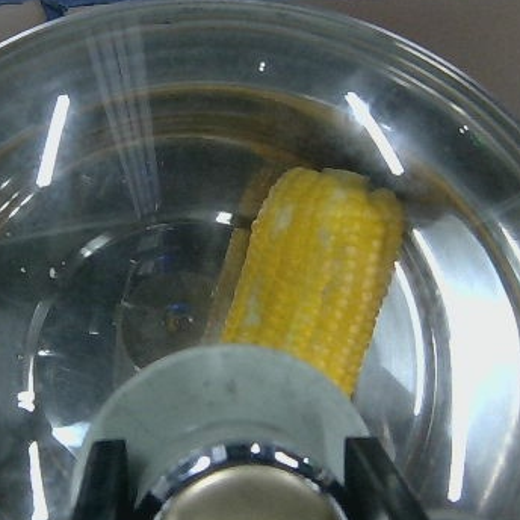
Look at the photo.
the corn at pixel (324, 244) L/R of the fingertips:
Right
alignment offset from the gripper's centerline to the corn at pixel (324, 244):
0.035 m to the right, then 0.042 m up
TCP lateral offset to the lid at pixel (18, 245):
0.074 m to the left
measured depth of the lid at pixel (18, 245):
0.266 m
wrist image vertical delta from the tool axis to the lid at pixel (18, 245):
0.037 m up
